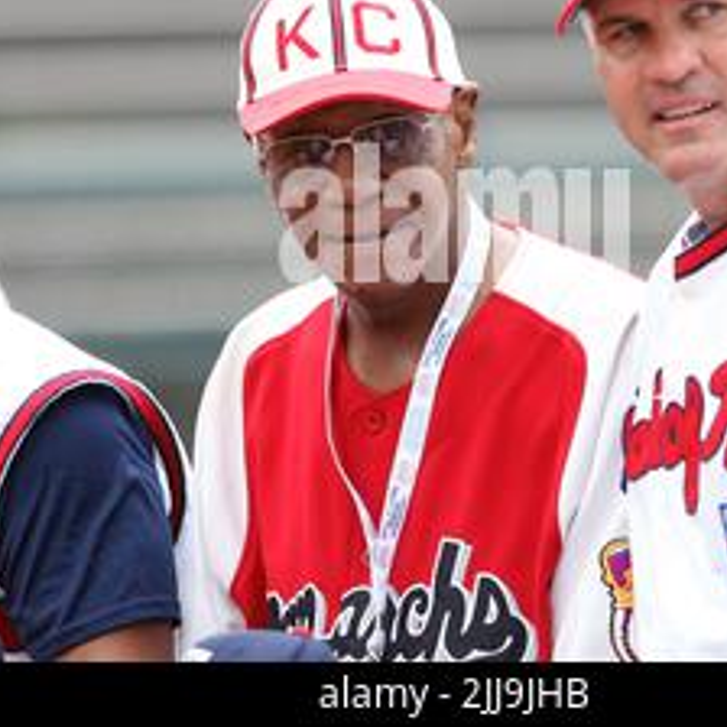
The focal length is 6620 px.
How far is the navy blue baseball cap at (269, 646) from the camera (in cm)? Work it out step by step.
Endpoints: (183, 651), (335, 651)
Physical size ≈ 13.8 cm
Size in pixels = 335 − 183 = 152 px
Depth = focal length × physical size ÷ size in pixels = 6620 × 13.8 ÷ 152 = 601.0 cm
